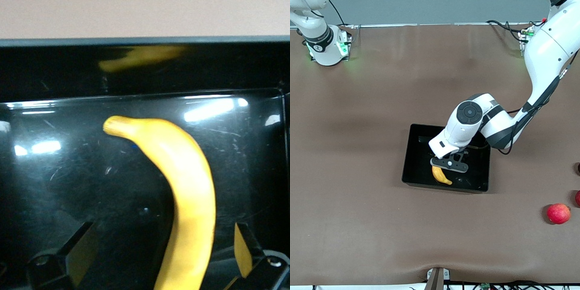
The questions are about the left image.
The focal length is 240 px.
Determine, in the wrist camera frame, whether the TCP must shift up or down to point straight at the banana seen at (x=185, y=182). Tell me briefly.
The answer is up.

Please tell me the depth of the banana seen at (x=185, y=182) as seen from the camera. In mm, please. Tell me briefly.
The banana seen at (x=185, y=182) sits about 184 mm away.

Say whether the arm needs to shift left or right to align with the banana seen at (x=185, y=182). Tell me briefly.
That's right.

